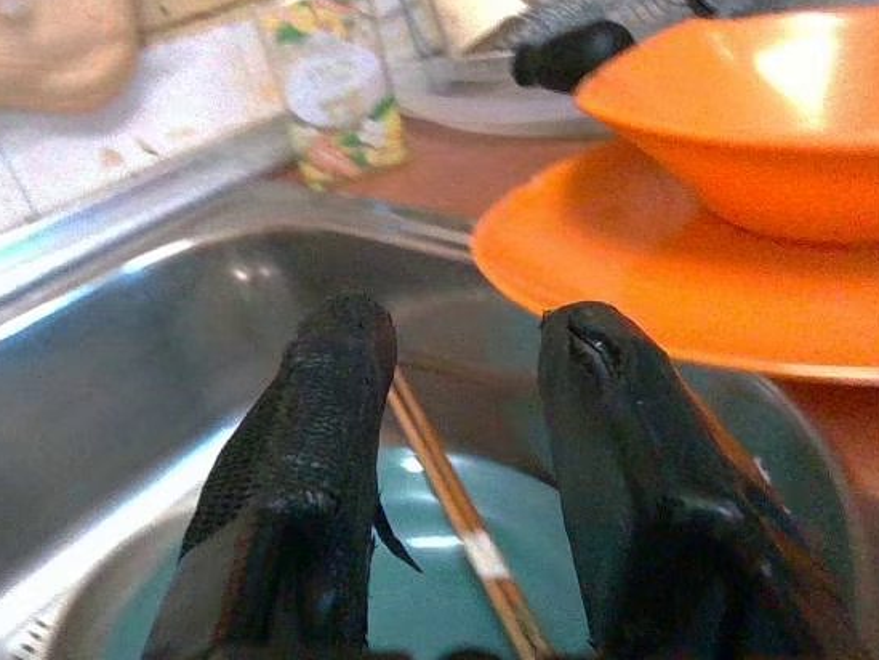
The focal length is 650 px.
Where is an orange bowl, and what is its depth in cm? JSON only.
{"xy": [810, 114], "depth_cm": 29.4}
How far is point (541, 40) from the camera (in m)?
0.413
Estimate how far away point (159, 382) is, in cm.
39.3
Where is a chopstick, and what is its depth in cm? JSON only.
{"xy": [519, 623], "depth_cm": 27.7}
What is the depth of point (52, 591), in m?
0.345
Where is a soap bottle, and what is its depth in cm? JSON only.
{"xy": [321, 31], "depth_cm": 39.1}
